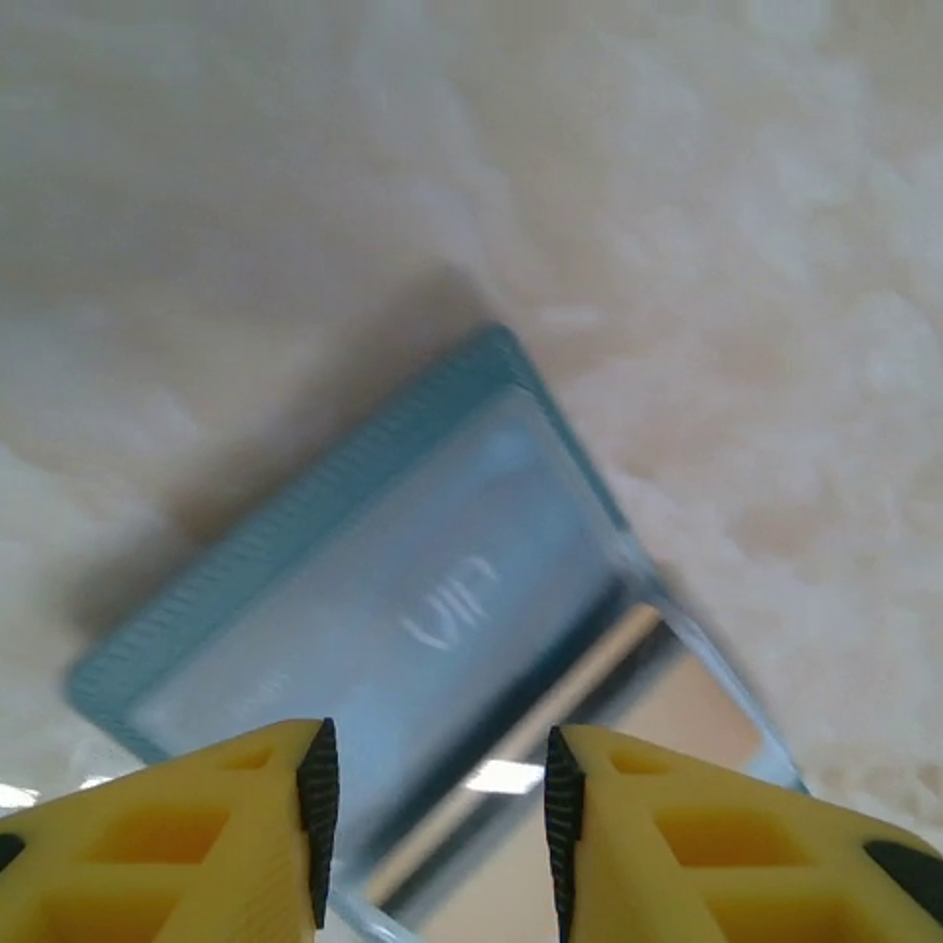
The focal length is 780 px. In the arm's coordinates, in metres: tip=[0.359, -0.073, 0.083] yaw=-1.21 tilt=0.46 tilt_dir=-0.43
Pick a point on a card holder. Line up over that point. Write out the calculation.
Card holder: at (391, 590)
Spot straight below the gripper: (341, 617)
Gap right in the picture: about 0.010 m
Gap up in the picture: about 0.005 m
Picture right, in the arm's axes = (cos(yaw), sin(yaw)) = (cos(-1.21), sin(-1.21)) = (0.353, -0.936)
Picture up, in the arm's axes = (-sin(yaw), cos(yaw)) = (0.936, 0.353)
Move = gap right * picture right + gap up * picture up = 0.010 * (0.353, -0.936) + 0.005 * (0.936, 0.353) = (0.008, -0.008) m
Target = tip + move = (0.359, -0.073) + (0.008, -0.008) = (0.367, -0.081) m
Length of the move = sqrt(0.008^2 + (-0.008)^2) = 0.011 m
Lined up before the move (within 0.02 m)? 0.011 < 0.02, so yes
